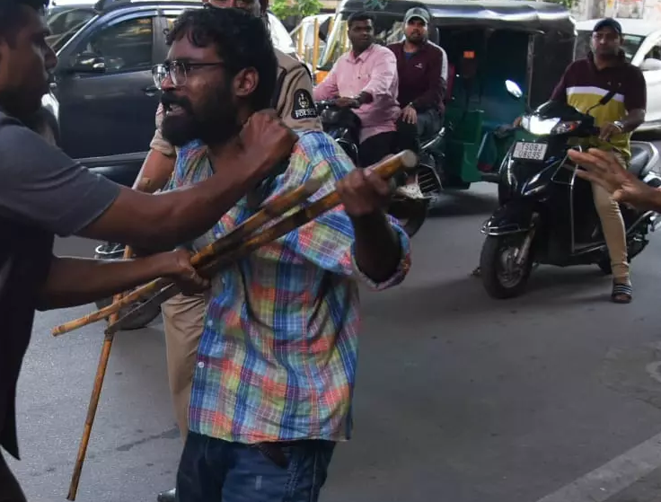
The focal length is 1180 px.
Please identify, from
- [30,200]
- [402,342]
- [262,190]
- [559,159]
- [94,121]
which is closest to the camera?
[30,200]

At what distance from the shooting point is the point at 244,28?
2.54 m

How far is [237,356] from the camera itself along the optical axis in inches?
100

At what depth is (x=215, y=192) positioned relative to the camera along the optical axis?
232cm

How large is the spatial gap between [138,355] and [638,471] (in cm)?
279

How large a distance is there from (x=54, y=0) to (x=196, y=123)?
10.6 meters

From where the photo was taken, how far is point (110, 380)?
597 cm

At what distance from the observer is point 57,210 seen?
7.17 ft

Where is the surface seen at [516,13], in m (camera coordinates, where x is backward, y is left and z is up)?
(-11.96, -1.86, 2.37)

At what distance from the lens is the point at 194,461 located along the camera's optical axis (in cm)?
265

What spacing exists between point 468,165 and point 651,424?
21.6ft

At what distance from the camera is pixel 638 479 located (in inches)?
196

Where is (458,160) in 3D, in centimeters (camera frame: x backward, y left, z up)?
(-1212, -131, 92)

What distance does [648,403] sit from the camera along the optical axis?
6000 mm

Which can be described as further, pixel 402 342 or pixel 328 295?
pixel 402 342

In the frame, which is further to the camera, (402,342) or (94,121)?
(94,121)

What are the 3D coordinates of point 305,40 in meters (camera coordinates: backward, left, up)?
(-15.43, 0.32, 2.70)

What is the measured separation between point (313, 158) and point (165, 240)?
1.32ft

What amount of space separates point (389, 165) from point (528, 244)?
6.22 meters

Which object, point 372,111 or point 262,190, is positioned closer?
point 262,190

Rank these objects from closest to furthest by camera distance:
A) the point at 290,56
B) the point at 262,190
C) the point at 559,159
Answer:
the point at 262,190
the point at 290,56
the point at 559,159

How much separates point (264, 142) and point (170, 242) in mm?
271

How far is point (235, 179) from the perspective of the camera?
231cm
